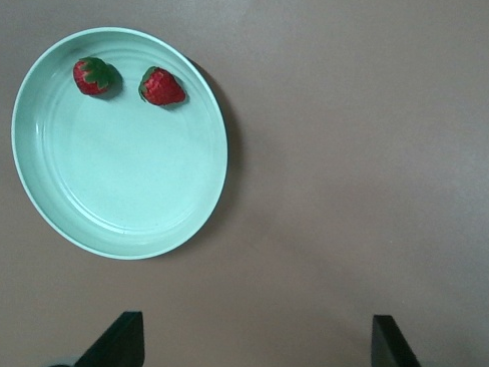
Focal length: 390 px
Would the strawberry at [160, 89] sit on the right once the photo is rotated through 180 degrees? Yes.
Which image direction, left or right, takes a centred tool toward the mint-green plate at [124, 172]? Left.
